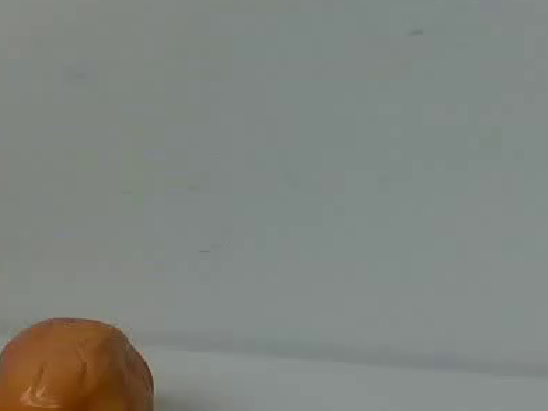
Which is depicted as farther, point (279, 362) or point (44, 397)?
point (279, 362)

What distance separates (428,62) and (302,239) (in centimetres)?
10.6

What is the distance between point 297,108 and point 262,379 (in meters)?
0.128

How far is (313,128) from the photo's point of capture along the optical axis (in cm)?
57.5

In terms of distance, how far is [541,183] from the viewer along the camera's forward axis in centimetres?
56.4

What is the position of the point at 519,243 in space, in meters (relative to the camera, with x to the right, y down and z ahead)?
(0.113, 0.017, 0.577)

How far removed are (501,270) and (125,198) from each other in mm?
180

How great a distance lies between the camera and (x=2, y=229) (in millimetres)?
630

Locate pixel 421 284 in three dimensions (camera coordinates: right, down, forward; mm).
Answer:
(69, 37, 595)

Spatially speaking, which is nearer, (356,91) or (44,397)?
(44,397)

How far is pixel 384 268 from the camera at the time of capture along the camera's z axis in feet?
1.955

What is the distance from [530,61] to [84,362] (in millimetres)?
225

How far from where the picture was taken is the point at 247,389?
58.9 cm

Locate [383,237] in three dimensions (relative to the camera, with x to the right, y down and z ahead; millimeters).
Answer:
(51, 15, 590)

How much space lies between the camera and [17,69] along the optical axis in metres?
0.594

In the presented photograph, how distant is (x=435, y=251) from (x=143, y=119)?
0.148m

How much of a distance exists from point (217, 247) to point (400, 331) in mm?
96

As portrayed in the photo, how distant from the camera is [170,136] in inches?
23.31

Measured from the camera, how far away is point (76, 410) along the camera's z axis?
480 millimetres

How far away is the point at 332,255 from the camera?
1.965ft
